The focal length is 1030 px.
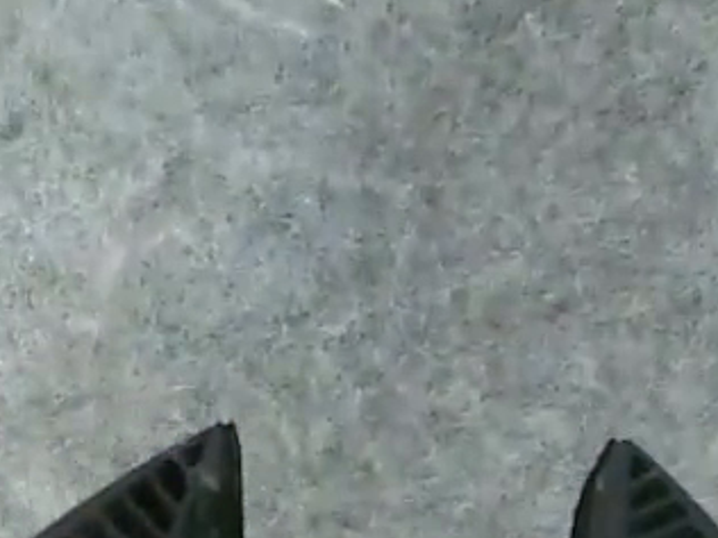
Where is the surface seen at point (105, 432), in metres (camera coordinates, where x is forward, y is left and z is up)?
(0.185, 0.046, -0.030)

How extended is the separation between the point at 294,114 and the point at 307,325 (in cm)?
3.8

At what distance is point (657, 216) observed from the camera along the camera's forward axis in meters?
0.190

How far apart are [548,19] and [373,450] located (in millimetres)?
83

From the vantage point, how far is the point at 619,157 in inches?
7.44

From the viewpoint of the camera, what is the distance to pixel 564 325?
190 millimetres

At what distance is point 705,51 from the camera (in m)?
0.189

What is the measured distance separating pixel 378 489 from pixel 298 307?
0.120 feet

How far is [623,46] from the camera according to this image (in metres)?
0.188

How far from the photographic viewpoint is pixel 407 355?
188 millimetres

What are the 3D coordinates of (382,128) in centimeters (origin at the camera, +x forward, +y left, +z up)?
(18.5, -0.4, 2.5)

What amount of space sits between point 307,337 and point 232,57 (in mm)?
52

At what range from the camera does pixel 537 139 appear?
0.188m

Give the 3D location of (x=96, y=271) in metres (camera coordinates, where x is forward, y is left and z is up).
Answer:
(0.184, 0.047, 0.000)

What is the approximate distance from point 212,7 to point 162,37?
10mm

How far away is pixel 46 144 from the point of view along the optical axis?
18.2 centimetres

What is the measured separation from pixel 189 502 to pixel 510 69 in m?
0.106

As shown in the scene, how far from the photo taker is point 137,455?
0.610ft
